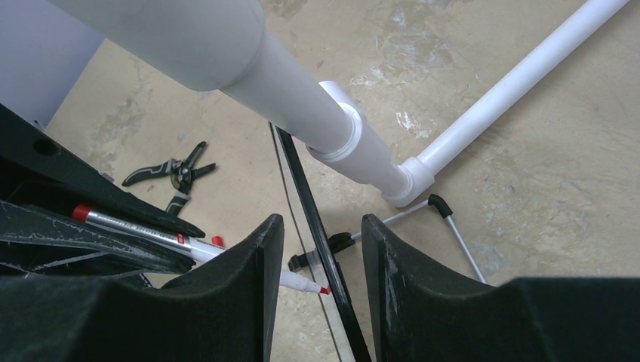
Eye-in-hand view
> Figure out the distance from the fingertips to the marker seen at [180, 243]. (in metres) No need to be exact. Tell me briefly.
0.07 m from the fingertips.
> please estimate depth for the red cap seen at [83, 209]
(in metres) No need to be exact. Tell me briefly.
Approximately 0.15 m.
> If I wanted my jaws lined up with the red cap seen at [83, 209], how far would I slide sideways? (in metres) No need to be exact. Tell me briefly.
Roughly 0.11 m to the left.
